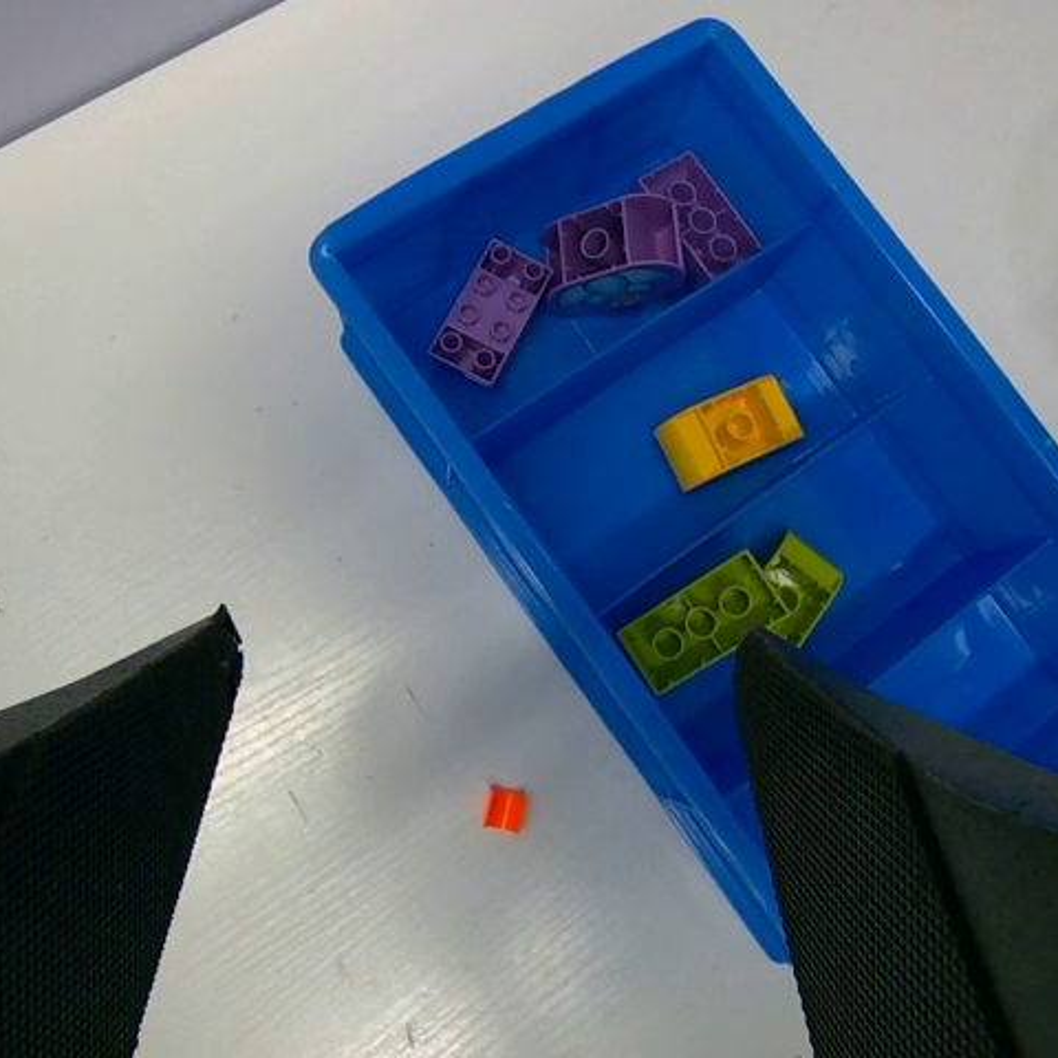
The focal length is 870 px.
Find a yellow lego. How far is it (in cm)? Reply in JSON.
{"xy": [730, 430], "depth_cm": 37.9}
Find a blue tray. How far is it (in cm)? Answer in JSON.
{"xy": [981, 662], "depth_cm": 39.6}
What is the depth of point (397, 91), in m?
0.42
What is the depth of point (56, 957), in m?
0.09
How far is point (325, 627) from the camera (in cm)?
37.1
